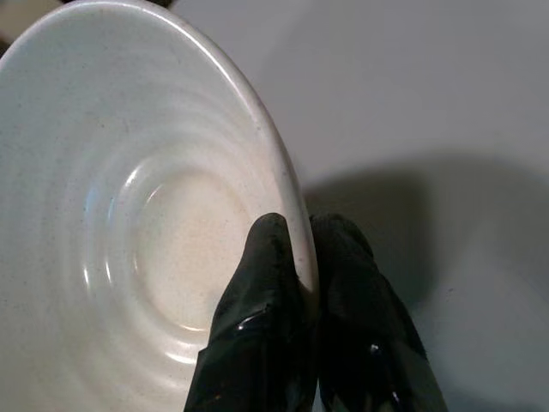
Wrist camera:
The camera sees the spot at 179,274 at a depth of 14.7 centimetres.
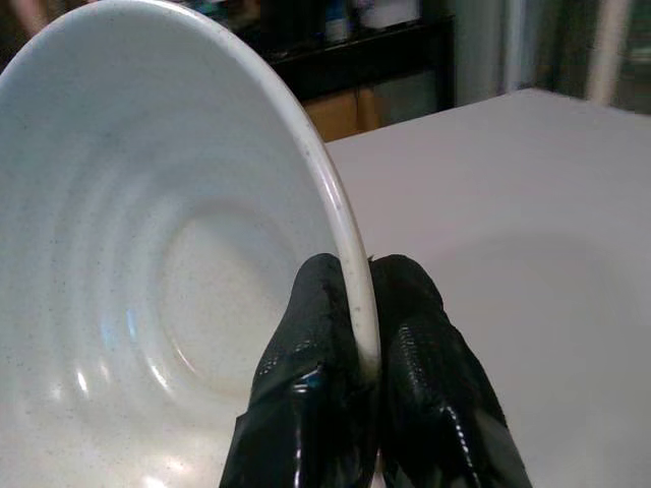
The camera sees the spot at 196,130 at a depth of 12.1 centimetres.
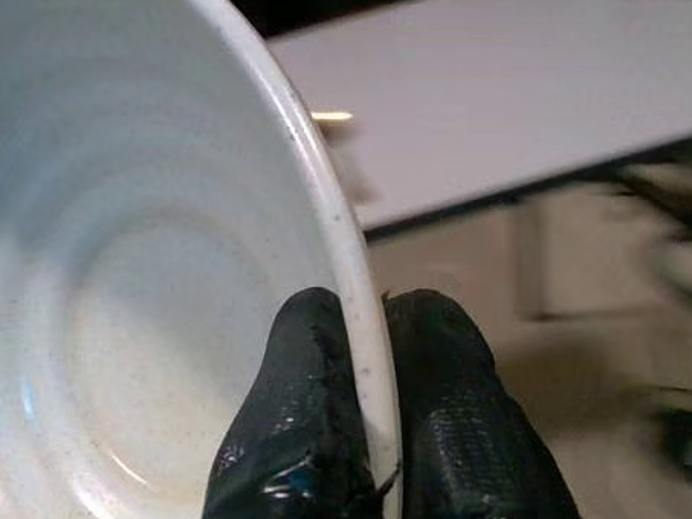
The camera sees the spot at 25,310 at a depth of 14.4 centimetres.
